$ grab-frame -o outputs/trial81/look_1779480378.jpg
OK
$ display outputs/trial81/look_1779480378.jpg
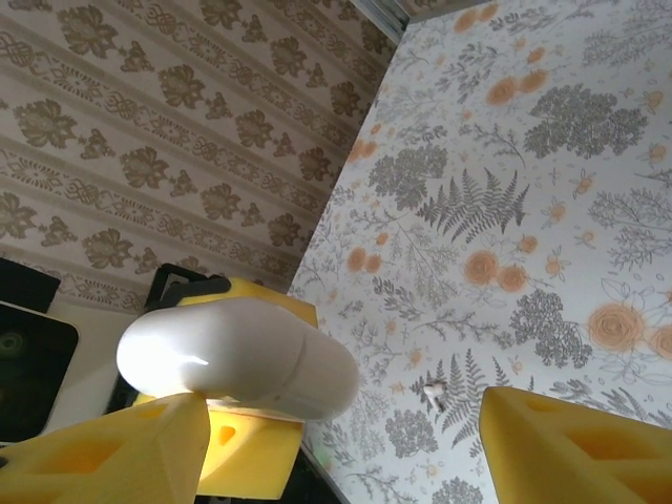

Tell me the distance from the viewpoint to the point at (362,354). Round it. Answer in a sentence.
The camera sees the point at (362,354) at a depth of 56cm.
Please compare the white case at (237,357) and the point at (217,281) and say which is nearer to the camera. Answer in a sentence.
Out of the white case at (237,357) and the point at (217,281), closest to the camera is the white case at (237,357).
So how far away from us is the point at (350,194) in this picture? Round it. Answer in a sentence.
Measured from the camera, the point at (350,194) is 71cm away.
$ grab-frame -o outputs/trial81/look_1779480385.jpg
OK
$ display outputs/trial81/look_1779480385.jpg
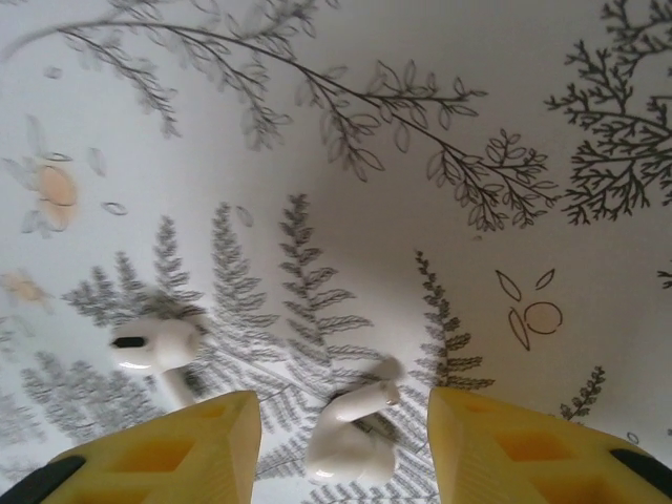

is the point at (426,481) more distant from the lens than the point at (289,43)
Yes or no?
Yes
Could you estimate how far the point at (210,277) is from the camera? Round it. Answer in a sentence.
The depth of the point at (210,277) is 11cm.
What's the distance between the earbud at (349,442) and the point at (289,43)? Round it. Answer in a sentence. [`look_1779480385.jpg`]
The estimated distance from the point at (289,43) to the earbud at (349,442) is 9cm.
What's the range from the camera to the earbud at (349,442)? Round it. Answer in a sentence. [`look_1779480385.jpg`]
The camera is separated from the earbud at (349,442) by 10cm.
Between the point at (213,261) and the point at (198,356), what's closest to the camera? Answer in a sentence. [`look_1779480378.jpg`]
The nearer to the camera, of the point at (213,261) and the point at (198,356), is the point at (198,356).
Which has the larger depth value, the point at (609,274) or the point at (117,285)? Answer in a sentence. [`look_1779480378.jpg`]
When the point at (609,274) and the point at (117,285) are compared by camera distance, the farther is the point at (117,285).
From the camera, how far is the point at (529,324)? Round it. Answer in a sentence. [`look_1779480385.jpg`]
The z-distance from the camera to the point at (529,324) is 8cm.
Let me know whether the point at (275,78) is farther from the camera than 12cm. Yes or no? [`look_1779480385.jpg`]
No
